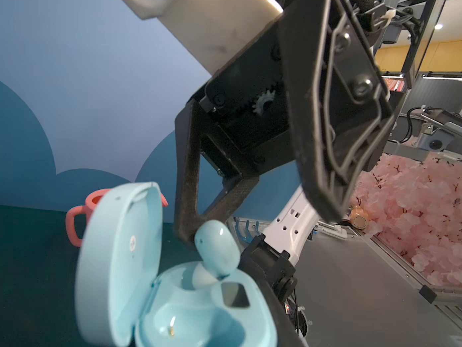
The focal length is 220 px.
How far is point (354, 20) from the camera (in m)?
0.095
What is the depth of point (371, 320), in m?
0.468
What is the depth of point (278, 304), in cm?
8.4
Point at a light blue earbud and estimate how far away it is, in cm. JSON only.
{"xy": [219, 250], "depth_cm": 8.8}
